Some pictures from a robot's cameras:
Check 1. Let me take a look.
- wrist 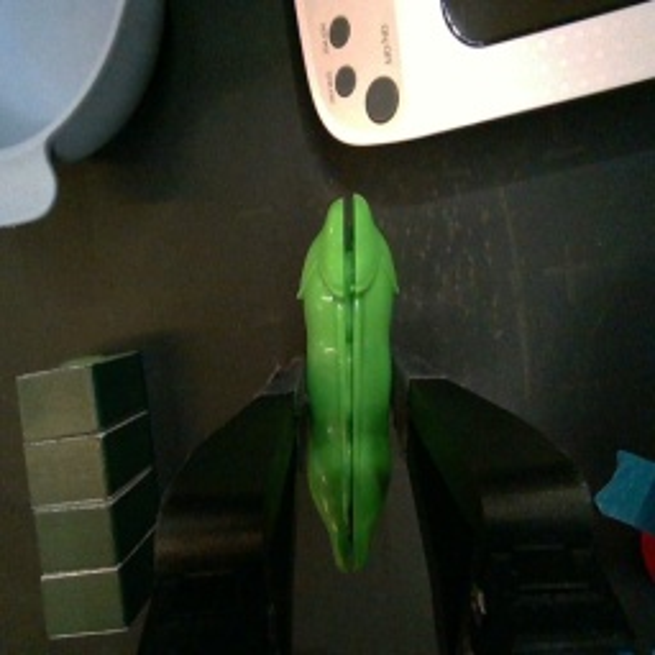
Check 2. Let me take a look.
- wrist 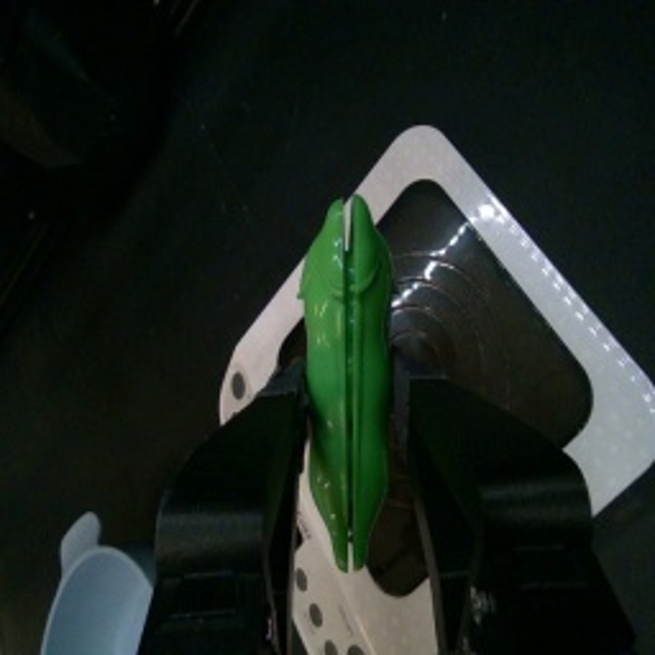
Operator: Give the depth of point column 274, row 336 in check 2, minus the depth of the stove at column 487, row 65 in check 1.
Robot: 8.0 cm
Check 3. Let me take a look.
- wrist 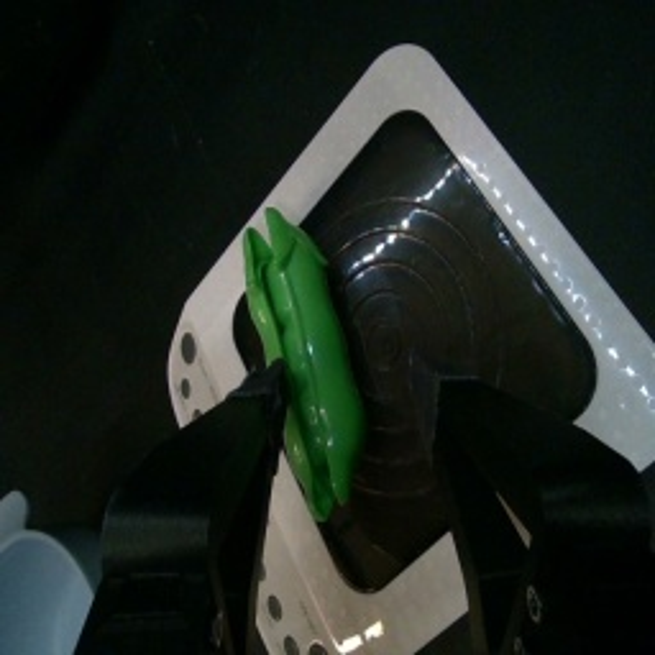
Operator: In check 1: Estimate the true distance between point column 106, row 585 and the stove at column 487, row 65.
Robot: around 20.7 cm
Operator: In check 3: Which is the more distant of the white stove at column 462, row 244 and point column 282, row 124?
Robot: point column 282, row 124
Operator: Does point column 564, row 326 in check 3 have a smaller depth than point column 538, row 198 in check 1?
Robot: yes
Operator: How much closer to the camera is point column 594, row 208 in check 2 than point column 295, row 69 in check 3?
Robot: 3.0 cm
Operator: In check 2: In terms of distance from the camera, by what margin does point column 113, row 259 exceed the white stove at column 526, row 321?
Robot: around 14.7 cm
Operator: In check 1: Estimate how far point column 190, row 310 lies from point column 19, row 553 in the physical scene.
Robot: around 12.8 cm
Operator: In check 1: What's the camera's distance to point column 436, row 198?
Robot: around 17.0 cm
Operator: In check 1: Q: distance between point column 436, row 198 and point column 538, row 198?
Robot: around 4.2 cm
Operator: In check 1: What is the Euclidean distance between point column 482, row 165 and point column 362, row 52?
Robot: around 6.0 cm
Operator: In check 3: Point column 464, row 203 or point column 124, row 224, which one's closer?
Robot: point column 464, row 203
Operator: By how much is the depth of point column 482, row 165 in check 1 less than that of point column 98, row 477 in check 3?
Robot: 6.9 cm
